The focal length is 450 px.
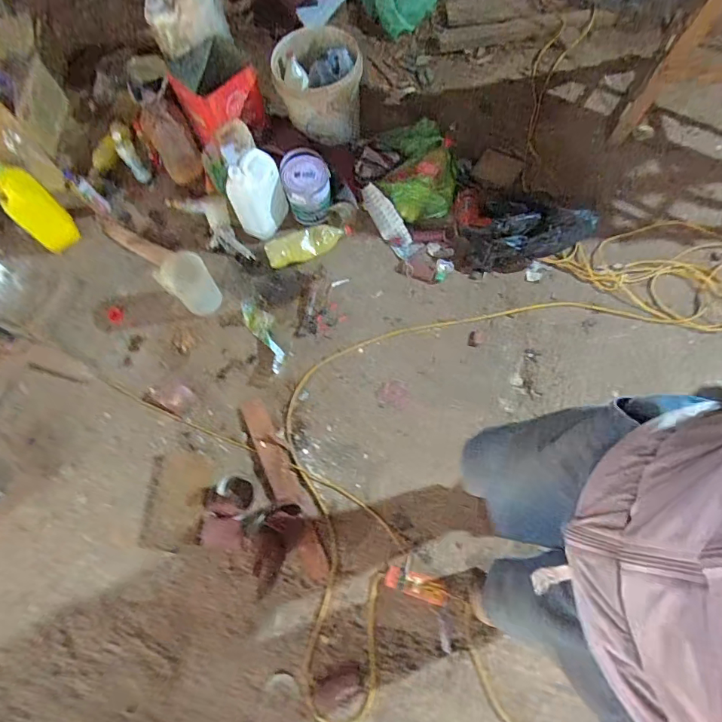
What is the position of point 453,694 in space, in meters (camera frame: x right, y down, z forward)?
(0.235, 0.850, 1.145)

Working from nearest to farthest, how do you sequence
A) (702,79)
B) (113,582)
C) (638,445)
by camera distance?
(638,445) → (113,582) → (702,79)

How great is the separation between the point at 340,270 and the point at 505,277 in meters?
0.586

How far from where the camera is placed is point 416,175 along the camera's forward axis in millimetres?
1645

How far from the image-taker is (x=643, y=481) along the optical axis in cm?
38.0

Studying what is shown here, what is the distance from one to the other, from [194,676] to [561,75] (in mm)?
2616

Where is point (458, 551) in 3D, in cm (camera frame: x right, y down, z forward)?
(27.6, 53.8, 127.0)

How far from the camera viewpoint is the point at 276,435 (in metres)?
1.402

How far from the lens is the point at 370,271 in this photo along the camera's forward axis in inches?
64.56

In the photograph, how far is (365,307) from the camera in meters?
1.569

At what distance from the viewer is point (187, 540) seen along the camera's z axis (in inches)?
50.99

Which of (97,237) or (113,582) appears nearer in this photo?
(113,582)

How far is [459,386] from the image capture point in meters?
1.447

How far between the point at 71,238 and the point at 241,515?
132.7cm

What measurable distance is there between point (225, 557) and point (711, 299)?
1741 millimetres

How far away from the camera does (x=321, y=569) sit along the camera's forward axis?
1.278 meters

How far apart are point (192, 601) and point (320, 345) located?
0.842 meters

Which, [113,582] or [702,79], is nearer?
[113,582]

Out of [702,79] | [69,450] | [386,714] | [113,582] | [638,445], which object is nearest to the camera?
[638,445]

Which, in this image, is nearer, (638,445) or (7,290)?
(638,445)

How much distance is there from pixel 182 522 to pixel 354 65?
5.465 feet

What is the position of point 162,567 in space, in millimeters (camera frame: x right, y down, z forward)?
(-570, 592, 1290)

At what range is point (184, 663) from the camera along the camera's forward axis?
120.8 centimetres
